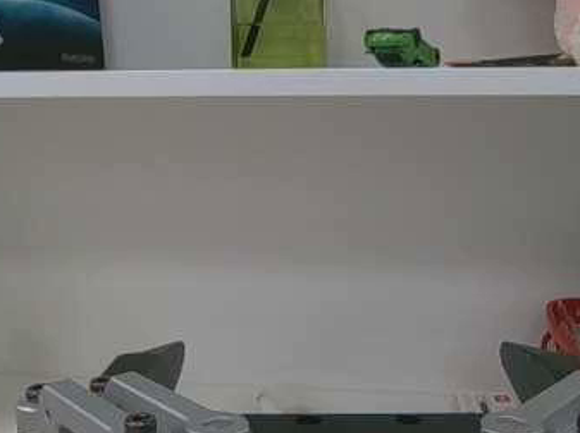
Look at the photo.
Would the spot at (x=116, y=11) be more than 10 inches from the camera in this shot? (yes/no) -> yes
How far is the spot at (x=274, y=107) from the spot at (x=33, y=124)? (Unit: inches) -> 12.6 inches
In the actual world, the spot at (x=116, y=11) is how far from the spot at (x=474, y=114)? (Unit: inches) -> 15.0 inches
